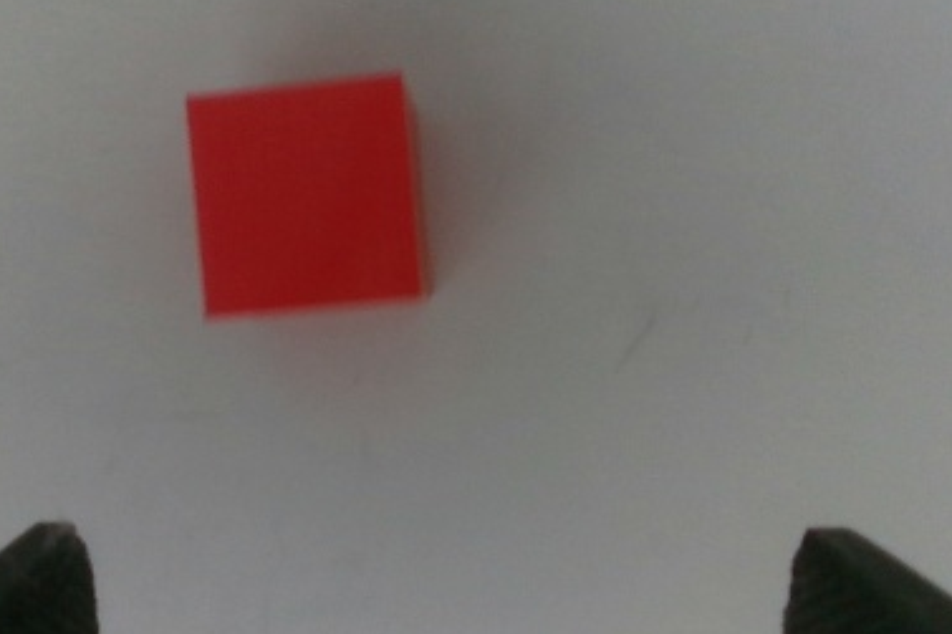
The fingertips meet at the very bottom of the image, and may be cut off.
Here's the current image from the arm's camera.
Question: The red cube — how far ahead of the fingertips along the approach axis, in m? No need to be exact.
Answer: 0.13 metres

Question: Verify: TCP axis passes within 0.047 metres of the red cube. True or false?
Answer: true

